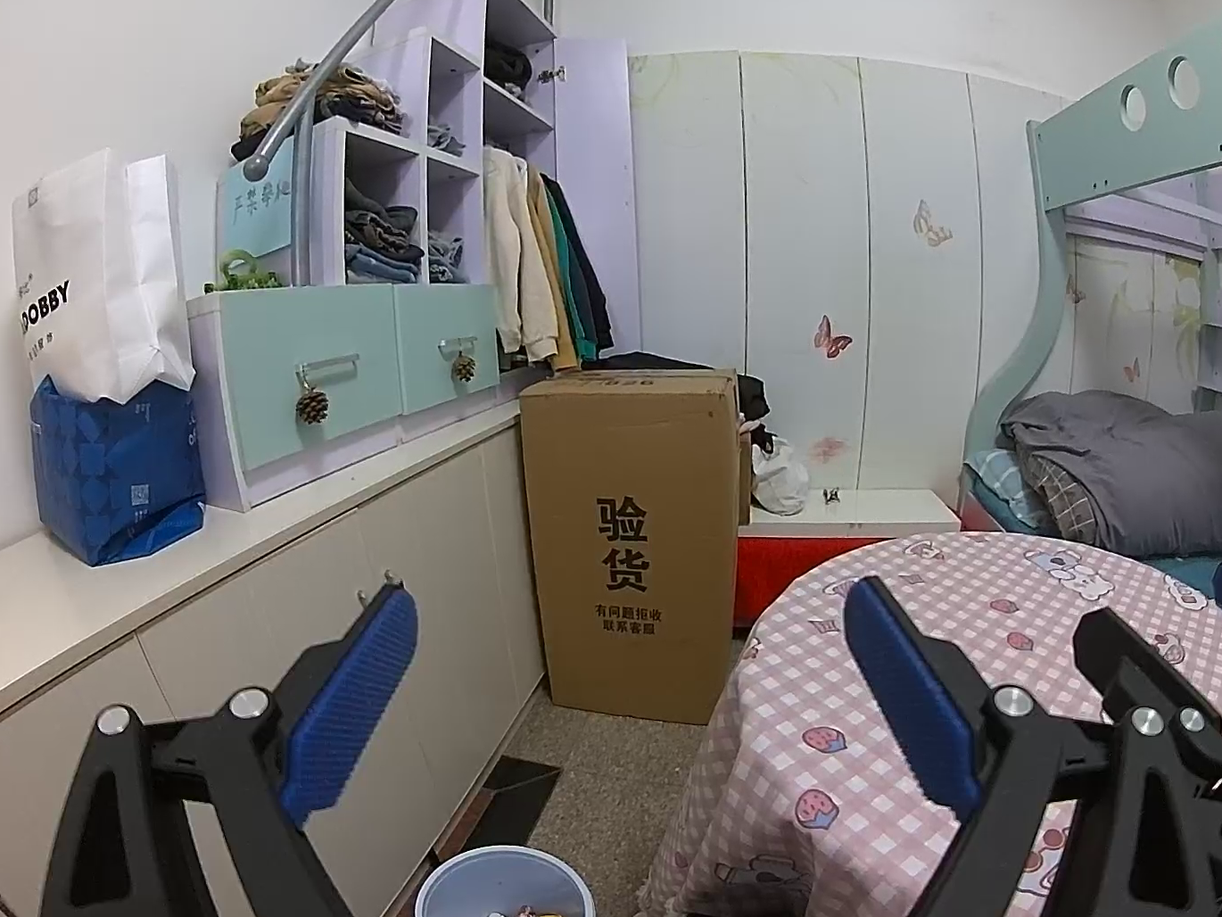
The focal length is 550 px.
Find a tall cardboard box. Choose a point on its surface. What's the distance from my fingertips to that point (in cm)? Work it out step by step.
Where the fingertips would meet: at (626, 578), depth: about 13.1 cm
Tall cardboard box: at (631, 460), depth: about 109.5 cm
Ahead = object depth - fingertip depth = 109.5 - 13.1 = 96.4 cm
Right of the fingertips: about 0.7 cm
Down from the fingertips: about 1.7 cm
Distance = sqrt(ahead^2 + right^2 + down^2) = sqrt(96.4^2 + 0.7^2 + 1.7^2) = 96.4 cm
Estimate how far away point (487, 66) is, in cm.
128.3
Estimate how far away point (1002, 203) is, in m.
1.361
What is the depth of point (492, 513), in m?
1.074
